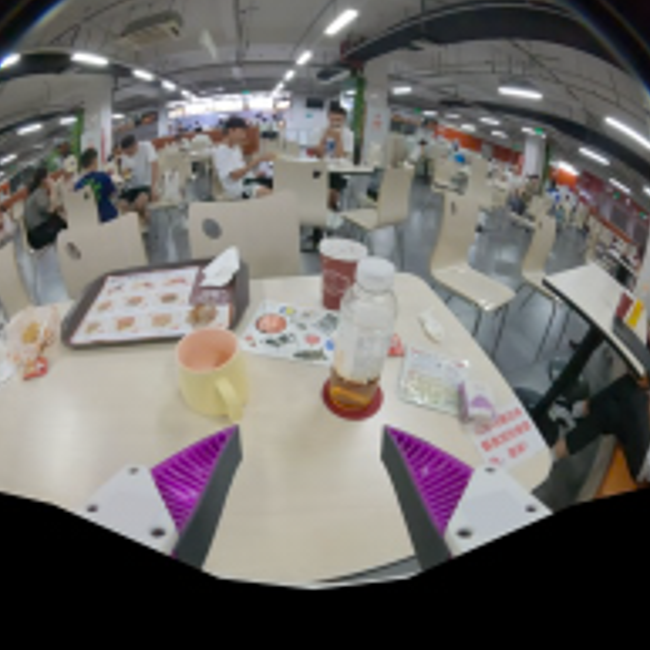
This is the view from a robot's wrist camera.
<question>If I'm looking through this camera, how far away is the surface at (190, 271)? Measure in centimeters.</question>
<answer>Its depth is about 66.0 cm.</answer>
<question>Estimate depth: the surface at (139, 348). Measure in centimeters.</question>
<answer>It's 45.5 cm away.</answer>
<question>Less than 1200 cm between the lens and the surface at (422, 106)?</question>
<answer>Yes.</answer>
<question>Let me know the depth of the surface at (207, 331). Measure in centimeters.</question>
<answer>Roughly 38.0 cm from the viewpoint.</answer>
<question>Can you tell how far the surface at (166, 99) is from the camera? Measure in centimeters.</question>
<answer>Looks like 489.3 cm.</answer>
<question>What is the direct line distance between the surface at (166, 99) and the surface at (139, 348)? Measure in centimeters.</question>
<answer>approx 816.5 cm</answer>
